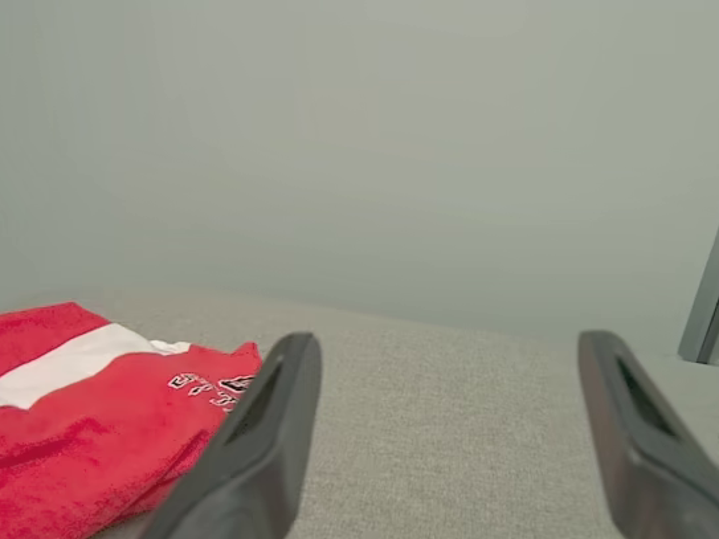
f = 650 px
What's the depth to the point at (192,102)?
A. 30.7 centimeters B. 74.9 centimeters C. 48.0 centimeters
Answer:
B
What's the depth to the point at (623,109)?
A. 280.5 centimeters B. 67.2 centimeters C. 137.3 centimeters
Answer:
B
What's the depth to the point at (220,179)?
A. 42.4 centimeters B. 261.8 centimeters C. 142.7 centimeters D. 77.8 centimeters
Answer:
D
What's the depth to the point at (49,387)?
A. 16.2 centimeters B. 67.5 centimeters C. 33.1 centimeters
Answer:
C
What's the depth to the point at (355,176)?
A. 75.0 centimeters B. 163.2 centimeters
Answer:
A
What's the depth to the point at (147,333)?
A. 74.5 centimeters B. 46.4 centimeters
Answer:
B
